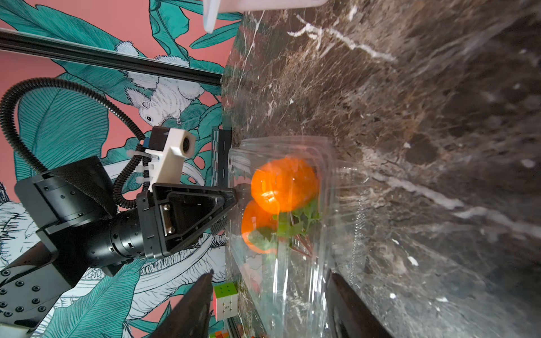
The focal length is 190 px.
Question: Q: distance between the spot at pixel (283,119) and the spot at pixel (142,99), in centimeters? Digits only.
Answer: 58.2

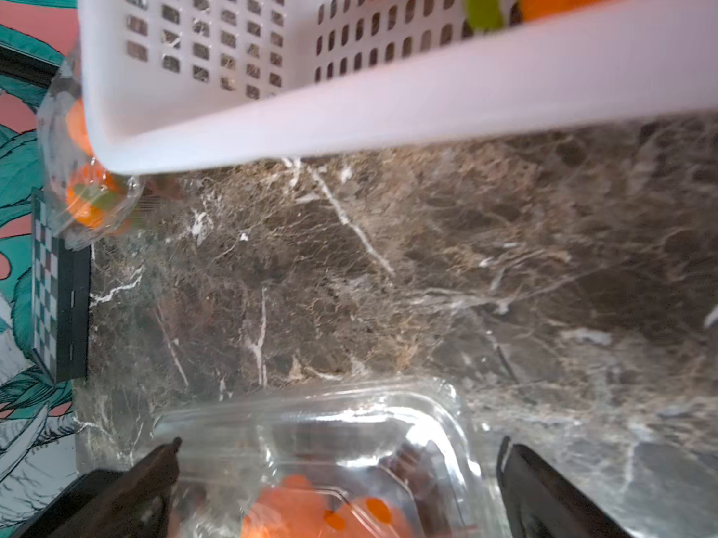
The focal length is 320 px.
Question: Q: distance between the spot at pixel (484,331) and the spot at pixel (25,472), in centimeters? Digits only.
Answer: 74.4

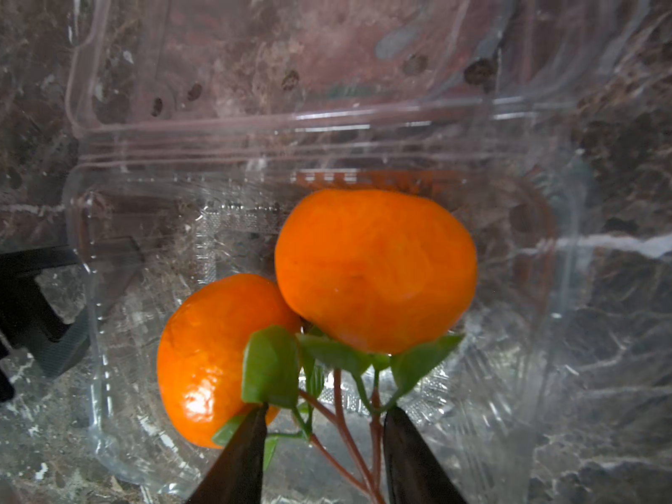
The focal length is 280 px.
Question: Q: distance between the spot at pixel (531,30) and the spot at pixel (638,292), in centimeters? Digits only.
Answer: 9.6

